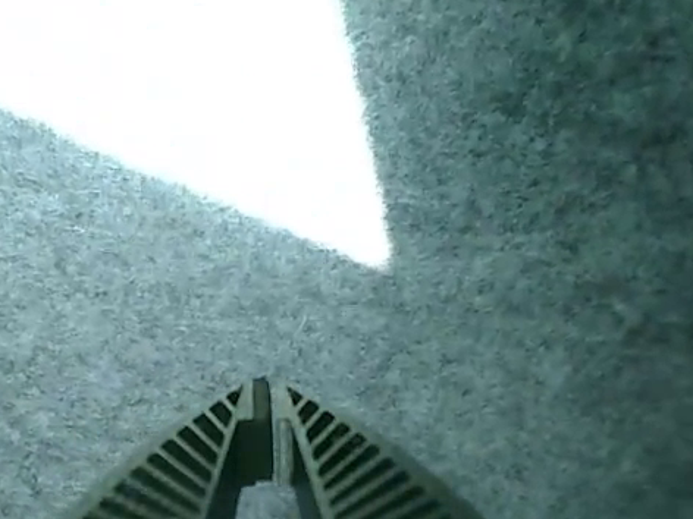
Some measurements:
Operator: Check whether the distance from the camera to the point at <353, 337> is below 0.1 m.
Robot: no
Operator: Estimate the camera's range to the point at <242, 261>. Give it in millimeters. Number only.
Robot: 201
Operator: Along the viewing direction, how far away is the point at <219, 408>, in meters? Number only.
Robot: 0.122
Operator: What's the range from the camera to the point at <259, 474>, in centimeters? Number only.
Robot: 12.1
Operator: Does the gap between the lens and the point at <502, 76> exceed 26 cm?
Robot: no
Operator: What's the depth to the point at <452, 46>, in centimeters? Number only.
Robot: 18.4
